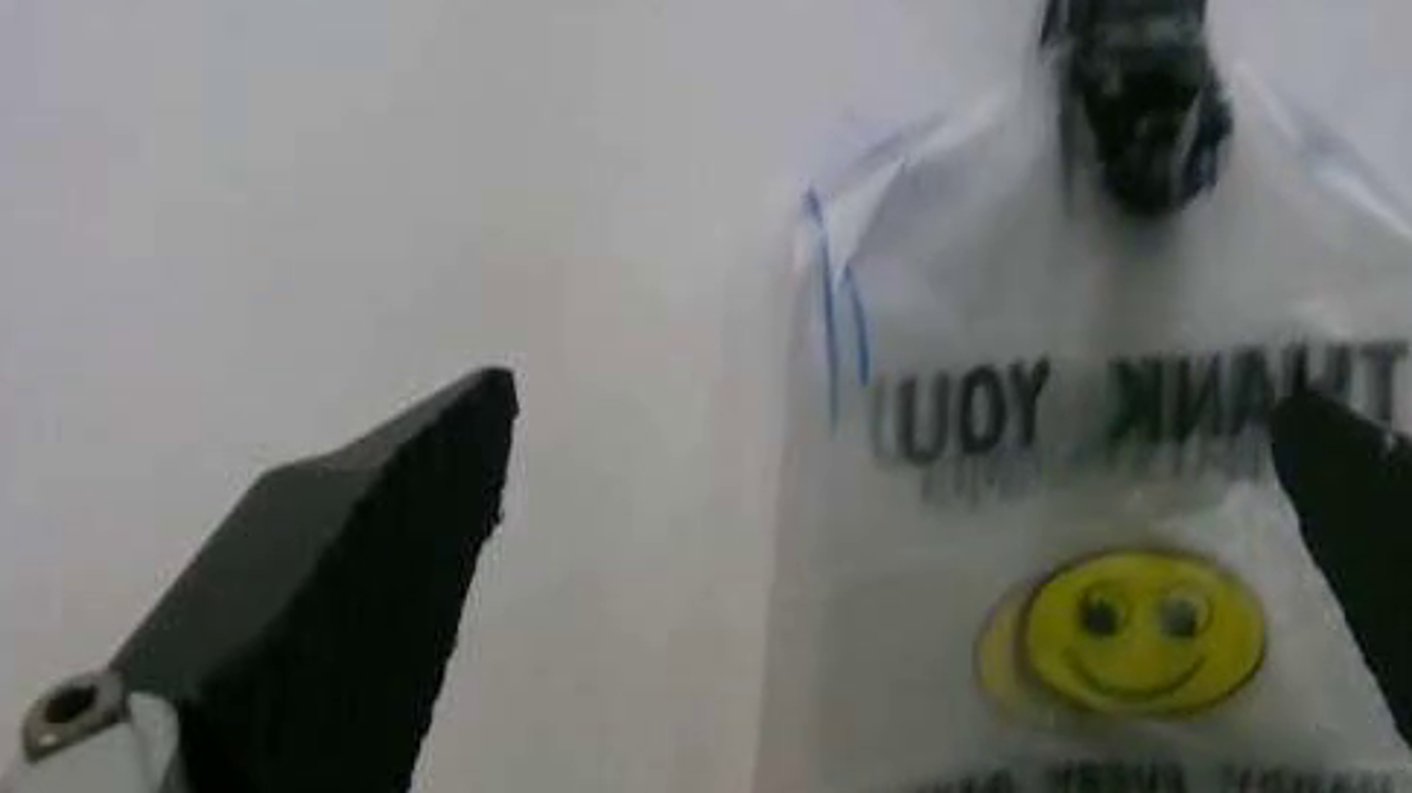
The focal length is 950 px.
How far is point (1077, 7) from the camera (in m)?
0.421
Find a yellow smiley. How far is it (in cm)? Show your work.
Pixel: (1130, 631)
Endpoints: (984, 634), (1264, 634)
Apparent size = 1264 − 984 = 280 px
True size ≈ 13.1 cm
Distance from the camera = focal length × true size ÷ apparent size = 950 × 13.1 ÷ 280 = 44.4 cm
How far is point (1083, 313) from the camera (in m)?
0.430
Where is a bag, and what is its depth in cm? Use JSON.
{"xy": [1089, 776], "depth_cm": 44.9}
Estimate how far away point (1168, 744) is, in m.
0.445
